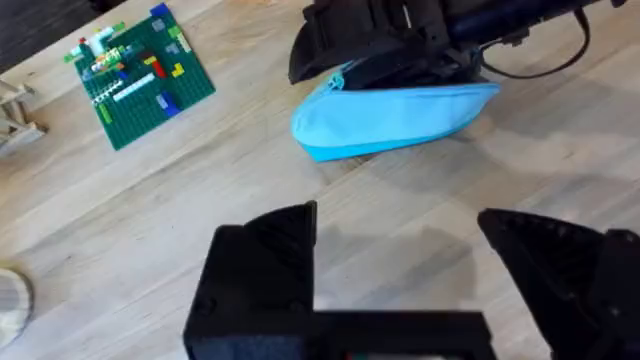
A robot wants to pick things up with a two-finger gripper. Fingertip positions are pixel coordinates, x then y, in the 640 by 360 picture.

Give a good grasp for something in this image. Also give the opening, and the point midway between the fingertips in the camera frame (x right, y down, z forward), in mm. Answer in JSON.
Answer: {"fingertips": [[157, 114], [182, 98]], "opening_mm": 41, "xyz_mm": [-202, -107, 501]}

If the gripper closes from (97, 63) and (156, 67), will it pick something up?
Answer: No

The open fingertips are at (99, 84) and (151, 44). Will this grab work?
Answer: Yes

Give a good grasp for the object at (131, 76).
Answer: [[98, 83], [145, 38]]

